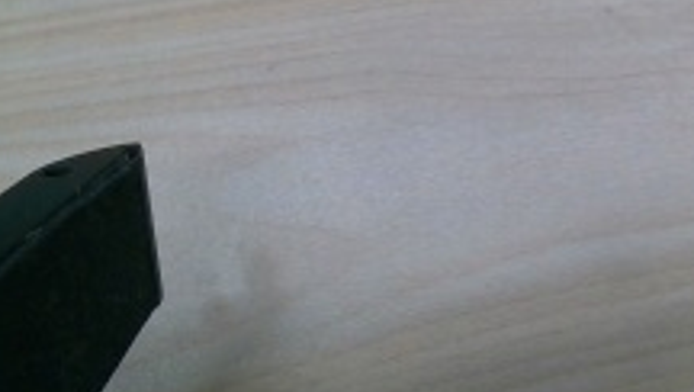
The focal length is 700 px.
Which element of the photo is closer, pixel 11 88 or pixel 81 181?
pixel 81 181

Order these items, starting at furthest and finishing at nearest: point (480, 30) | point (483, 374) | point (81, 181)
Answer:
point (480, 30) → point (483, 374) → point (81, 181)

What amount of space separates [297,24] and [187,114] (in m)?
0.027

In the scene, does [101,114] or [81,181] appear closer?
[81,181]

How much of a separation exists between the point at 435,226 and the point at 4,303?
0.069 metres

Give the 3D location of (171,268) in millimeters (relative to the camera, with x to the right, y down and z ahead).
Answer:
(-28, 12, 121)

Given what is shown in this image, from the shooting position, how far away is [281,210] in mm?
122

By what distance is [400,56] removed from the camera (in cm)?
13.0

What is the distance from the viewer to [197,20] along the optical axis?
0.137 meters

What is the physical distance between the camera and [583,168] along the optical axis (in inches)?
4.69

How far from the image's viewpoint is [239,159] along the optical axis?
0.126 m

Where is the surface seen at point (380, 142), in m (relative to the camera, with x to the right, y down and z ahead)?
(0.006, -0.009, 0.125)

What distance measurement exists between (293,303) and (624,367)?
0.054 metres

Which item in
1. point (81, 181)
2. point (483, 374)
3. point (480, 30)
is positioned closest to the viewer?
point (81, 181)

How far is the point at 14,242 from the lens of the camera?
6.9cm

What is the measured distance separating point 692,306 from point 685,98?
3.9 centimetres

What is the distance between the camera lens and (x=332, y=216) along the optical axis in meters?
0.121

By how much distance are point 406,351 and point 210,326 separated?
32 mm

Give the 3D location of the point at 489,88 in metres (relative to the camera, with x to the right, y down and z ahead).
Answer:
(0.027, -0.020, 0.126)

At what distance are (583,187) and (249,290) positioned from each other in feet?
0.195

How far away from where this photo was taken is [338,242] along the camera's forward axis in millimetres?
119

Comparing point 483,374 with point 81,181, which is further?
point 483,374

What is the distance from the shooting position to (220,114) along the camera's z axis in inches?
5.10
